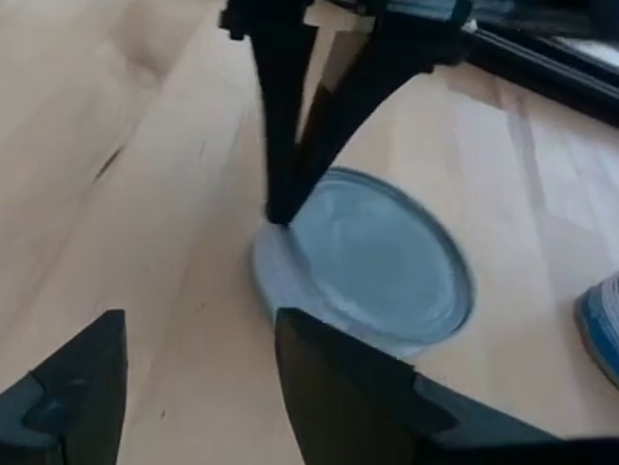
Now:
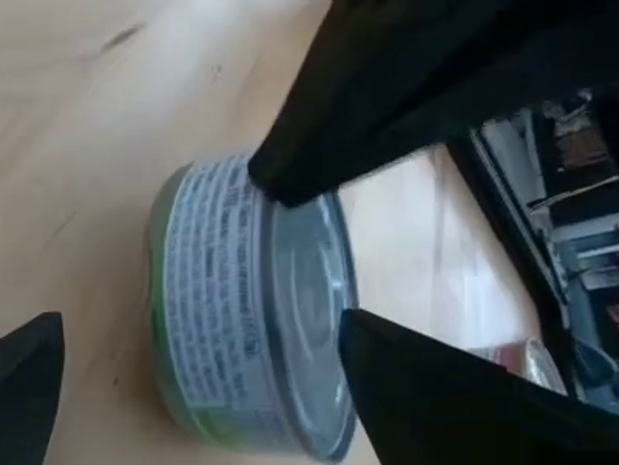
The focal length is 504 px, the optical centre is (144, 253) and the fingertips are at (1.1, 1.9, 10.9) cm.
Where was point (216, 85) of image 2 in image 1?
[204, 157]
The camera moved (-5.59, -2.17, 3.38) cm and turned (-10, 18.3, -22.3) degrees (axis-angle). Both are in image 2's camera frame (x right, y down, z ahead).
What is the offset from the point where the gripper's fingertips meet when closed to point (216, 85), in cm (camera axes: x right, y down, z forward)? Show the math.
In image 1: (204, 157)
Lens distortion: small
Corrected for the turn = (204, 157) rotated by (10, -18.3, 22.3) degrees = (96, 63)
Parallax in x = 96 - 216 = -120 px
Pixels from centre = 96 - 144 = -48 px
Depth = (focal length * move right - pixels from centre * move ahead) / parallax = (504 * (-5.59) - (-48) * 3.38) / (-120) = (-2817.36 - (-162.24)) / (-120) = -2655.12 / (-120) = 22.1 cm
Right of the camera = (x - centre x) * depth / focal length = (216 - 144) * 22.1 / 504 = 3.2 cm
Down from the camera = (y - centre y) * depth / focal length = (85 - 253) * 22.1 / 504 = -7.4 cm
From the fingertips = (right, down, depth) - fingertips = (3.2, -7.4, 22.1) - (1.1, 1.9, 10.9) = (2.1, -9.3, 11.2) cm
Between the fingers? no
